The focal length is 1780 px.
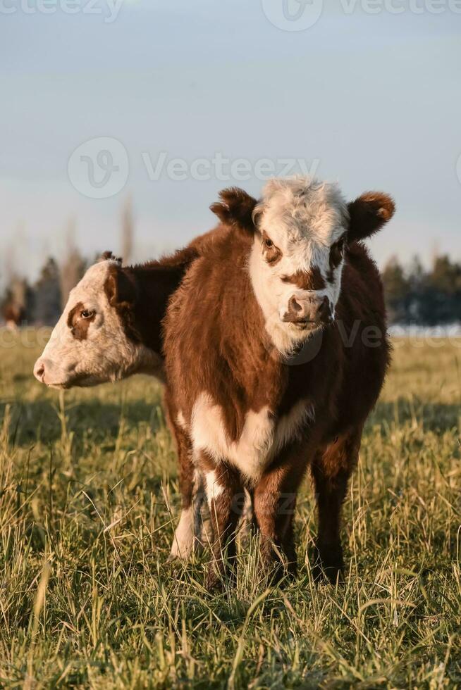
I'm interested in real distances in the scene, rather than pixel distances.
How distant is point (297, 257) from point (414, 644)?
7.44 feet

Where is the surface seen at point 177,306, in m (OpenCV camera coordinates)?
(-0.35, -0.25, 11.66)

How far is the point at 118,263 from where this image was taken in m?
13.7

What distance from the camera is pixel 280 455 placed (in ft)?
30.9

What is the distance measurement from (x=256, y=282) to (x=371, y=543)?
2.38 metres

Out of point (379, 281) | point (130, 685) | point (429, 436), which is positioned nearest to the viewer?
point (130, 685)

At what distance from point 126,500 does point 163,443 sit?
2824mm

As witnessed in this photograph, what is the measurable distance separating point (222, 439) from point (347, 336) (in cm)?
158

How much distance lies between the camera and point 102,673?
246 inches

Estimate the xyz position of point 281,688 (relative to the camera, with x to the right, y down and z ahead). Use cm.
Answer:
(17, 114, 591)

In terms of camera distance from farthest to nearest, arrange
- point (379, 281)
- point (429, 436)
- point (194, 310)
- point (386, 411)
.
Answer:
point (386, 411)
point (429, 436)
point (379, 281)
point (194, 310)

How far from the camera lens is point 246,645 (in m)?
6.72

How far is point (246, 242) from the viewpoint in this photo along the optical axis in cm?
998

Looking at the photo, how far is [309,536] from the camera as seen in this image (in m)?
10.6

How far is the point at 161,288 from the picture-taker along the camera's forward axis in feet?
42.6

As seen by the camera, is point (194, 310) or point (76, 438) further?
point (76, 438)

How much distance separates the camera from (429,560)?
10.1 m

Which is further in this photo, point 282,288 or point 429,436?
point 429,436

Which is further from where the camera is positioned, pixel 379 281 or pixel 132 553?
pixel 379 281

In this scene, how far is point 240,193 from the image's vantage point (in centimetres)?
950

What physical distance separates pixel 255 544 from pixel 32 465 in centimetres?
593

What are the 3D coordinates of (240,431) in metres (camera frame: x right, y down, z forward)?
(0.05, 0.45, 9.26)

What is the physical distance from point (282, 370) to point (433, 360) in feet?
104
